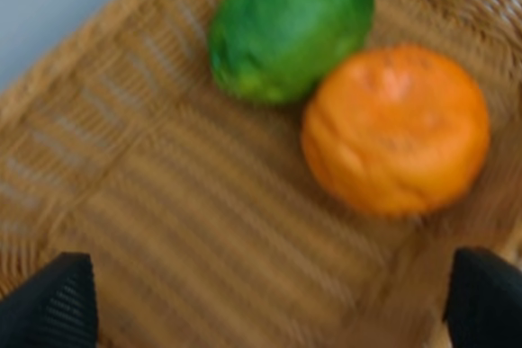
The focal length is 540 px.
Q: Which direction in the camera image, right or left, would you advise sending the gripper so it ends up farther from the orange tangerine at [396, 129]?
1. left 2. right
A: 1
Q: If the aim is to nudge the green fruit at [290, 20] so it ends up nearer the orange tangerine at [396, 129], should the gripper contact the green fruit at [290, 20] on its right or left side from the camera's perspective?
1. right 2. left
A: 2
Q: If the photo is rotated 90 degrees clockwise, which ends up farther right: the orange tangerine at [396, 129] or the green fruit at [290, 20]?
1. the orange tangerine 2. the green fruit
A: 2
